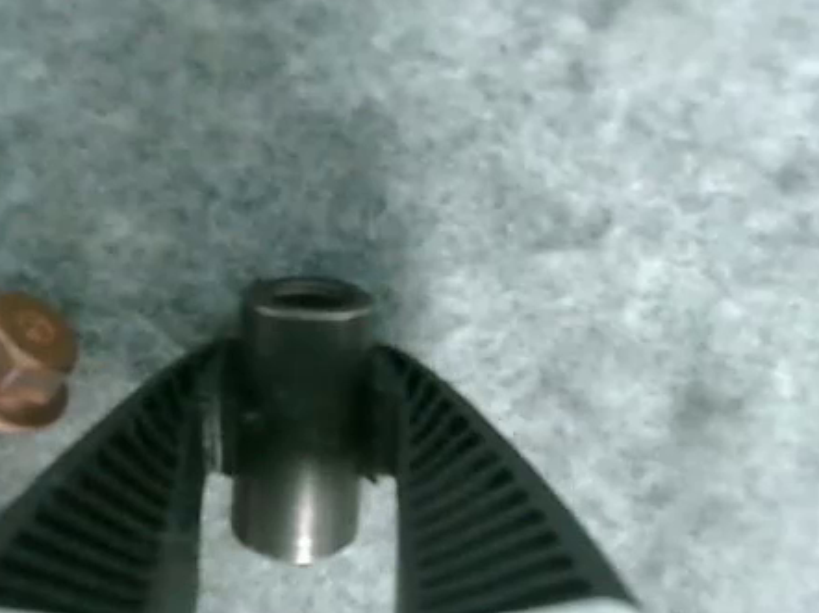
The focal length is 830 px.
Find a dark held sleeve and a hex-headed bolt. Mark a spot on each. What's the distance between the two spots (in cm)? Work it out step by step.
Dark held sleeve: pixel (297, 480), depth ≈ 10.8 cm
Hex-headed bolt: pixel (0, 362), depth ≈ 10.5 cm
Gap in the image plane ≈ 4.0 cm
Depth gap = 10.8 − 10.5 = 0.3 cm
Distance = √(gap in the image plane² + depth gap²) = √(4.0² + 0.3²) = 4.0 cm
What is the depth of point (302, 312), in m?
0.105
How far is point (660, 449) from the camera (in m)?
0.121
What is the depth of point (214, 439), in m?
0.108
